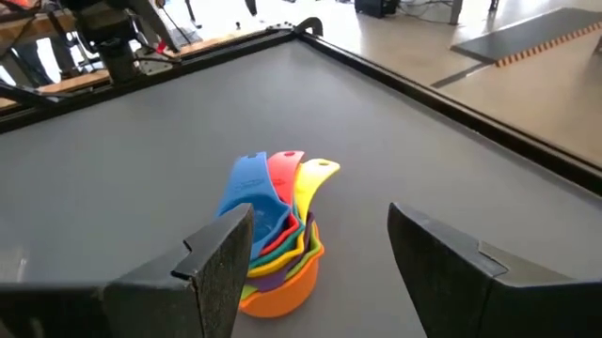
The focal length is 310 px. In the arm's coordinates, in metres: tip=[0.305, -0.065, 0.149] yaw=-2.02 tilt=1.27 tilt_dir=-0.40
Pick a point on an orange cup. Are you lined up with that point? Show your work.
Orange cup: at (270, 304)
Where the gripper would land if lowered straight down: below the image
Gap right in the image: about -0.045 m
Gap up in the image: about 0.029 m
Image right, in the arm's axes = (cos(yaw), sin(yaw)) = (cos(-2.02), sin(-2.02)) = (-0.434, -0.901)
Image up, in the arm's axes = (-sin(yaw), cos(yaw)) = (0.901, -0.434)
Move = gap right * image right + gap up * image up = -0.045 * (-0.434, -0.901) + 0.029 * (0.901, -0.434) = (0.046, 0.028) m
New position = tip + move = (0.305, -0.065) + (0.046, 0.028) = (0.351, -0.037) m
Distance to move = sqrt(0.046^2 + 0.028^2) = 0.054 m
Lined up (within 0.02 m)? 0.054 >= 0.02, so no
